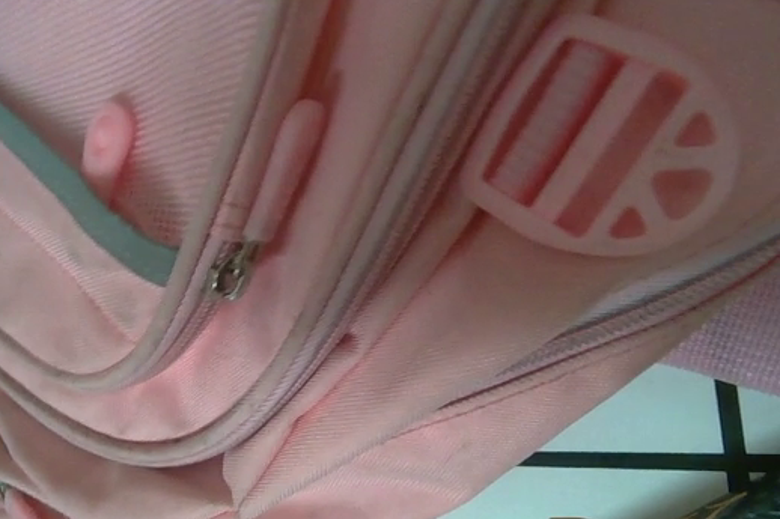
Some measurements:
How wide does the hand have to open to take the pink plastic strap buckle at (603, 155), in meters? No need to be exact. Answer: roughly 0.04 meters
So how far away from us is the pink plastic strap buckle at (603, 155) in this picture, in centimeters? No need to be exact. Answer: roughly 9 centimeters
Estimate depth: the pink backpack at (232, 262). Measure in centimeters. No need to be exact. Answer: roughly 13 centimeters
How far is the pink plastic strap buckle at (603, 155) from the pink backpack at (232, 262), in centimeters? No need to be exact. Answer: roughly 7 centimeters
